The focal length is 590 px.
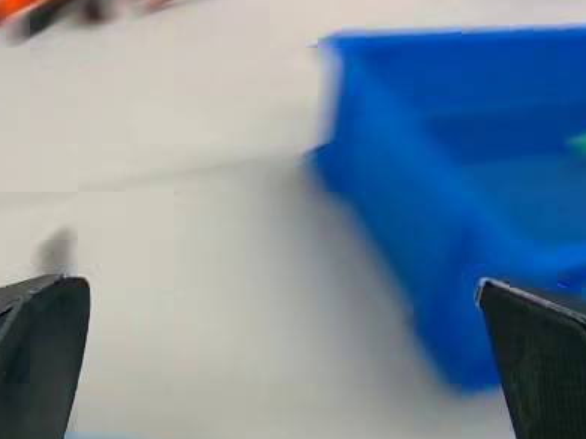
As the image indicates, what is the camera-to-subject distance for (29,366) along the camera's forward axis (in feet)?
0.227

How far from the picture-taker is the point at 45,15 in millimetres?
489

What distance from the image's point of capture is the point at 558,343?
7.7 centimetres

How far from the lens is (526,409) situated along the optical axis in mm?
84

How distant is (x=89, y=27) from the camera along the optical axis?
0.501 metres

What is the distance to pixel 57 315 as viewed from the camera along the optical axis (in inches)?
3.20

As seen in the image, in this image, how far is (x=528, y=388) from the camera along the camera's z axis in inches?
3.32

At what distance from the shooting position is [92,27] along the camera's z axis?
1.644 feet
